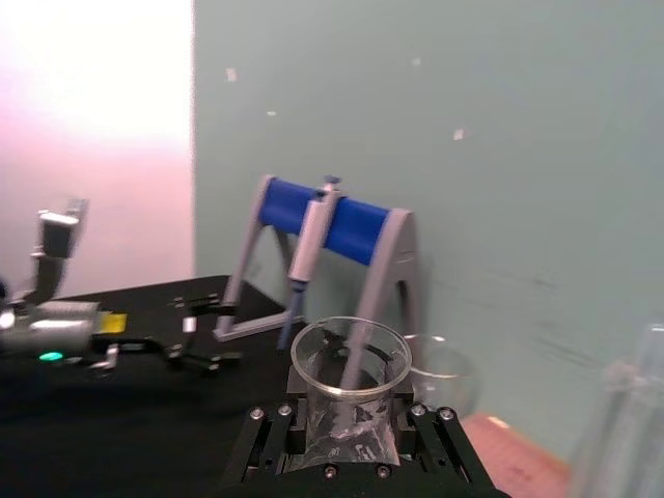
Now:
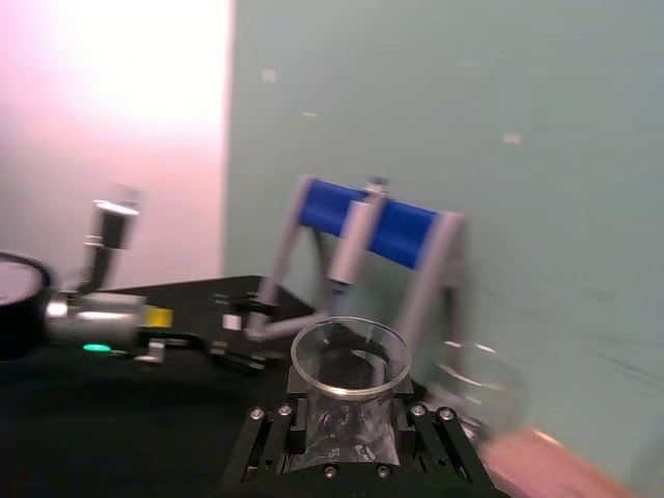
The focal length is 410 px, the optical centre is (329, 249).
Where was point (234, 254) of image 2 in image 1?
[205, 255]
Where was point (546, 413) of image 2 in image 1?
[499, 400]
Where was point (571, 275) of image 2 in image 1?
[517, 266]
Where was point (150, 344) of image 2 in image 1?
[109, 351]
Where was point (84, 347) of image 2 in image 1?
[37, 356]
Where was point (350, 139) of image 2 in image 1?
[310, 138]
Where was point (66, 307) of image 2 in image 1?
[14, 318]
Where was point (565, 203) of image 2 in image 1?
[510, 198]
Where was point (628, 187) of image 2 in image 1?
[564, 181]
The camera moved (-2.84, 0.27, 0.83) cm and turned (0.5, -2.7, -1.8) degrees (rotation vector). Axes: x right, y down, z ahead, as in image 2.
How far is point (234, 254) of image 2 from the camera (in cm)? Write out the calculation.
Same point in image 1: (205, 255)
Lens distortion: small
With the camera's turn undone = (205, 255) rotated by (-0.5, 2.7, 1.8) degrees = (226, 255)
Parallax in x = 226 - 234 = -8 px, too small to triangulate
Estimated depth ~ 110.9 cm
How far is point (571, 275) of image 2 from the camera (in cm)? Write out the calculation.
Same point in image 1: (517, 266)
Lens distortion: small
With the camera's turn undone = (517, 266) rotated by (-0.5, 2.7, 1.8) degrees = (540, 276)
Parallax in x = 540 - 571 = -31 px
Pixels from centre = 540 - 329 = 211 px
Depth = (focal length * move right - pixels from centre * move ahead) / parallax = (410 * (-2.84) - 211 * 0.83) / (-31) = (-1164.4 - 175.13) / (-31) = -1339.53 / (-31) = 43.2 cm
